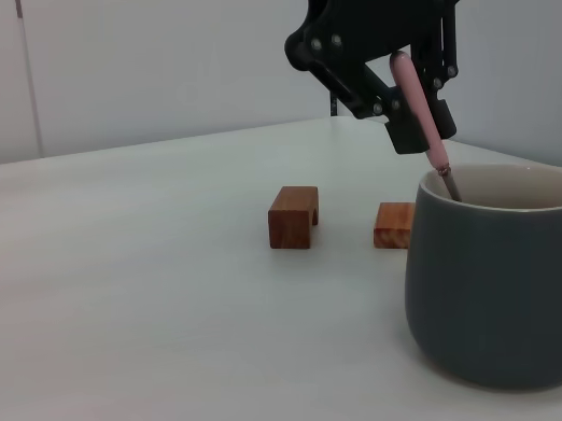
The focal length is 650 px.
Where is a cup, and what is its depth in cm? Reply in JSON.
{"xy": [508, 302], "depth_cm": 27.3}
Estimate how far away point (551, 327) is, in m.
0.27
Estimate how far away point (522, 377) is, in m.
0.28
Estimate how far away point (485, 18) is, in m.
0.69
